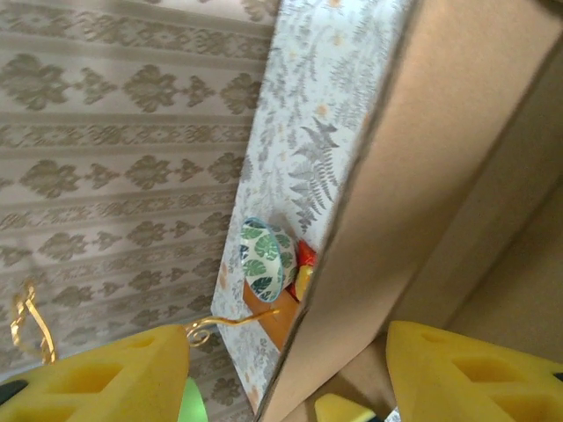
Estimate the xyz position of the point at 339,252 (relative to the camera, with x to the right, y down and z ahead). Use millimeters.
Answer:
(20, 15, 123)

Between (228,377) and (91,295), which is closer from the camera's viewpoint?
(91,295)

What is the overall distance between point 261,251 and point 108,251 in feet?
0.979

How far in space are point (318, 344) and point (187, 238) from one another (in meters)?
0.570

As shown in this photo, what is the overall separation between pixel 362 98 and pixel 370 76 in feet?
0.075

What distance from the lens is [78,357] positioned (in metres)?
0.073

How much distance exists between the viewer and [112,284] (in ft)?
2.256

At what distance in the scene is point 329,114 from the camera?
1.331 ft

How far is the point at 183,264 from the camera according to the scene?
75.1cm

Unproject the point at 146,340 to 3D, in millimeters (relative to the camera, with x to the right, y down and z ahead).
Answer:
(-33, 31, 82)

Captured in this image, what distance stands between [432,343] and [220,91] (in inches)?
19.93

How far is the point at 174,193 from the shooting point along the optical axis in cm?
61.0

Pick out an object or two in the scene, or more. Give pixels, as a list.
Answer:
- cardboard wall (423, 175)

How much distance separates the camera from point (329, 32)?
0.387 m

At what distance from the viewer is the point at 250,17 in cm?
46.5

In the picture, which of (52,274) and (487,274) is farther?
(52,274)

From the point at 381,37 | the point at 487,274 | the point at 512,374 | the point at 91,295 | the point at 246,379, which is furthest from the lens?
the point at 246,379

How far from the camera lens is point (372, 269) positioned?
0.546 feet
